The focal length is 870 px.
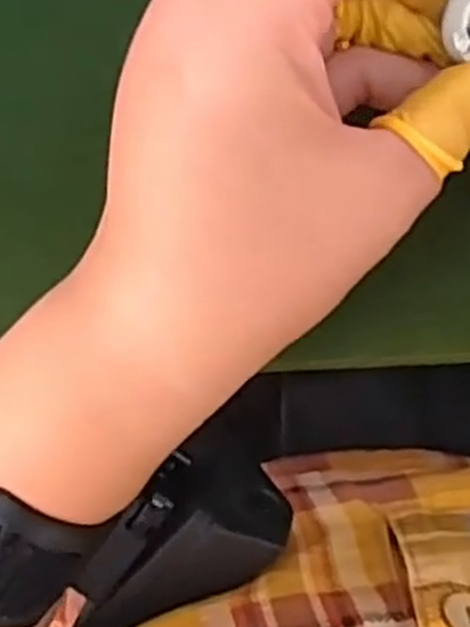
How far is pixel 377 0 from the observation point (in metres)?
0.21

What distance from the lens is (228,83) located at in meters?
0.16

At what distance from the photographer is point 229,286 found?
17.4cm

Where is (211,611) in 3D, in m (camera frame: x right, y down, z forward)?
(-0.006, 0.072, 0.223)

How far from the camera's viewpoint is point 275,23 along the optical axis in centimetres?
16.2

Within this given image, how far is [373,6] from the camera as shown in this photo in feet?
0.68

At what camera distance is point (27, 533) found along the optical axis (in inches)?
7.87

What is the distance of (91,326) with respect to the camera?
7.40 inches

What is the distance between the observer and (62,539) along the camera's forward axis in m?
0.20

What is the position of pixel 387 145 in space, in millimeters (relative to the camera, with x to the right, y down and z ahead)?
(32, -36, 184)

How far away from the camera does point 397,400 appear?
0.34 m

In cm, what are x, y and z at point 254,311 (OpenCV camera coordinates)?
(0.4, -0.1, 17.8)
